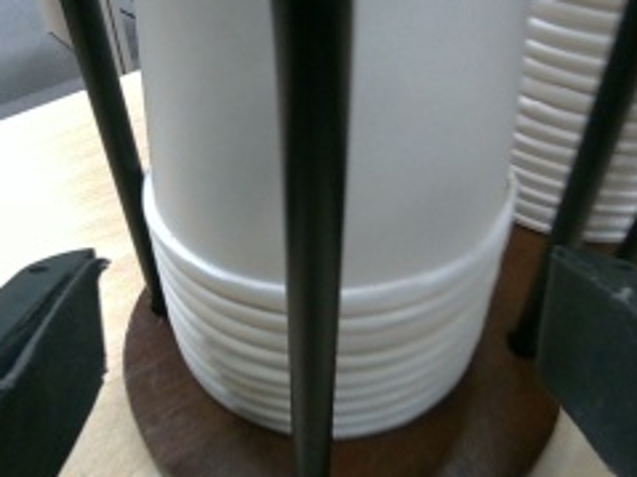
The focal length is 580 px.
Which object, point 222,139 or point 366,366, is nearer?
point 222,139

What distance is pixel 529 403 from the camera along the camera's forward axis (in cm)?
13.1

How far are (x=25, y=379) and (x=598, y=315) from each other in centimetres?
7.7

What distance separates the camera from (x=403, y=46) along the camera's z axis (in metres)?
0.073

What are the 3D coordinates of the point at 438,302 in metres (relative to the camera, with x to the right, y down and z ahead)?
(0.021, 0.011, 0.103)

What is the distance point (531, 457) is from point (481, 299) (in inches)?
1.43

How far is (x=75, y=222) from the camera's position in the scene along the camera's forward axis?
7.59 inches

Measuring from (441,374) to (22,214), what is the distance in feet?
0.504

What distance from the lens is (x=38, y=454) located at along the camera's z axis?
72 millimetres

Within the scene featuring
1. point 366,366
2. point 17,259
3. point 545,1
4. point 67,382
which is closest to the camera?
point 67,382

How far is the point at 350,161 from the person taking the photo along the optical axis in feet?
0.264

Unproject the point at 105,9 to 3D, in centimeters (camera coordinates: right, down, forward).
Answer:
(-57.1, -61.3, 150.2)

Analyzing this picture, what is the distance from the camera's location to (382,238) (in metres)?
0.089

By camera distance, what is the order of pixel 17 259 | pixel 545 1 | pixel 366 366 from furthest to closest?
pixel 17 259 > pixel 545 1 > pixel 366 366

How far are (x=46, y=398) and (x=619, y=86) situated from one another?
0.099m

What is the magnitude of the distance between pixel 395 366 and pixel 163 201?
52mm

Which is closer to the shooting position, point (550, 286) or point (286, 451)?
point (550, 286)

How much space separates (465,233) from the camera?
9.7 centimetres

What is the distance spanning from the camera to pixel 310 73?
0.160 ft

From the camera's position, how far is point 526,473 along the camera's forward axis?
120mm

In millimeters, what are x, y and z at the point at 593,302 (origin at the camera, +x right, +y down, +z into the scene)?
(39, 9, 85)

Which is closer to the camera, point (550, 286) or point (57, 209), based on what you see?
point (550, 286)

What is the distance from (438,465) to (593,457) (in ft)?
0.132
